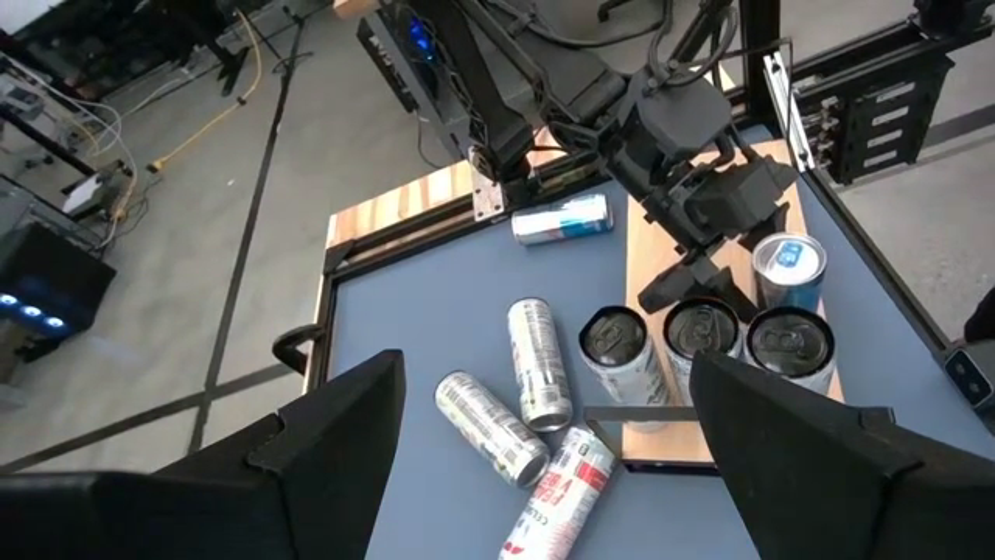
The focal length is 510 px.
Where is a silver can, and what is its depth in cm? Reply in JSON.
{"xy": [540, 375], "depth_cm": 57.1}
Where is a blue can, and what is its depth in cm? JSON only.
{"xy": [789, 254], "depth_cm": 41.1}
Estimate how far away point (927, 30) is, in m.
0.643
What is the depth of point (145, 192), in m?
3.579
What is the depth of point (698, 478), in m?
0.497
